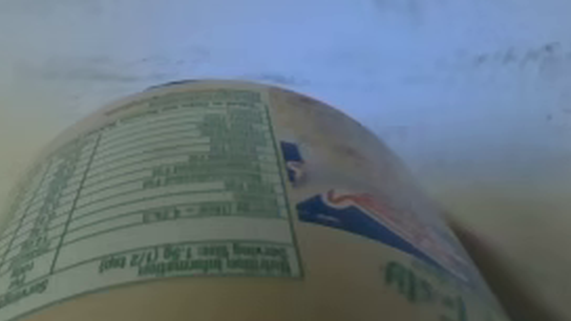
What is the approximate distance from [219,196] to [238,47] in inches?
3.48

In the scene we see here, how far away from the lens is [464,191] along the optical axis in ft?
0.542

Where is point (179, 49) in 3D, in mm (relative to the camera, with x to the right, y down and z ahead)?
(-25, -26, 156)

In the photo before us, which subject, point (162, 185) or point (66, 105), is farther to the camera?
point (66, 105)

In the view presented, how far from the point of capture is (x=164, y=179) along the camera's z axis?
7.3 centimetres

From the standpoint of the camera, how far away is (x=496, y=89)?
0.487 ft

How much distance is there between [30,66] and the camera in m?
0.167

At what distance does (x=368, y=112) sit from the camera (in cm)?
15.8

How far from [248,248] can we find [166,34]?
10.2 cm

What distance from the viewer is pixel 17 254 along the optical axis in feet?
0.224

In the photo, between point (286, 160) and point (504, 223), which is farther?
point (504, 223)

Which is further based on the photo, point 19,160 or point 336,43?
point 19,160

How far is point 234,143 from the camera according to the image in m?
0.080

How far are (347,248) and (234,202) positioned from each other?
0.040ft

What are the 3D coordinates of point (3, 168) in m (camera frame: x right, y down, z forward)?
(-0.083, 0.003, 0.191)

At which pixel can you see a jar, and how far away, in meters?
(210, 261), 0.061 meters

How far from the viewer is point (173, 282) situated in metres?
0.059
